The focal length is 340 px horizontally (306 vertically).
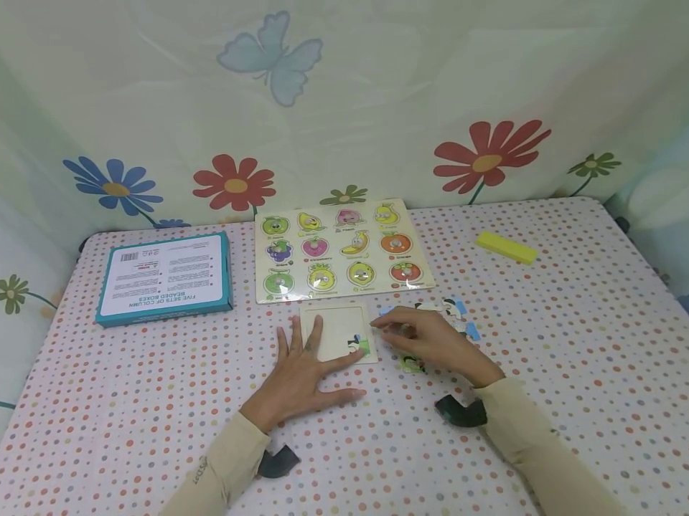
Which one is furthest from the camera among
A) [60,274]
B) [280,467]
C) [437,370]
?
[60,274]

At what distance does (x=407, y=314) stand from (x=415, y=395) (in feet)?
0.42

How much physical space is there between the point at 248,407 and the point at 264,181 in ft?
1.34

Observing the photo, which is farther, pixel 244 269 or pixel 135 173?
pixel 244 269

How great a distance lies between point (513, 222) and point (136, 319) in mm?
693

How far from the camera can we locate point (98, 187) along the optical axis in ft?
1.76

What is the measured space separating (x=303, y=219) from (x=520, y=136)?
374mm

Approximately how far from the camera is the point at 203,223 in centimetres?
66.9

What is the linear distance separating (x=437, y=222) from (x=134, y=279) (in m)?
0.57

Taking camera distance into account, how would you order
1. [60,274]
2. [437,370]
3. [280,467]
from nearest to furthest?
1. [280,467]
2. [437,370]
3. [60,274]

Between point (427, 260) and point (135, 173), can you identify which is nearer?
point (135, 173)

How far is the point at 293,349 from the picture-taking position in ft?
1.65

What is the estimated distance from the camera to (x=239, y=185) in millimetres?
598

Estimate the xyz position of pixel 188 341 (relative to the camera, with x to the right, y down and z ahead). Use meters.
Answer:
(-0.255, 0.152, 0.524)

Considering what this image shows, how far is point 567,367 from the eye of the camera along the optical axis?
52.6cm

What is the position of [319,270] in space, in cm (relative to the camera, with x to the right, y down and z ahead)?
(-4.5, 2.4, 60.4)

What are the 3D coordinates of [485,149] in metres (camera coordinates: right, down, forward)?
(0.214, -0.188, 0.579)

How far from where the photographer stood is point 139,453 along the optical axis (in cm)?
42.5

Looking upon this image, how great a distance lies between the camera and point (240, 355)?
0.51 m

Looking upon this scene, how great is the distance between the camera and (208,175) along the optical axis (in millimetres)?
558

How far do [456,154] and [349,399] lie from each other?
0.46 m

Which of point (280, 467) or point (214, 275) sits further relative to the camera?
point (214, 275)

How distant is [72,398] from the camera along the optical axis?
46.1 cm
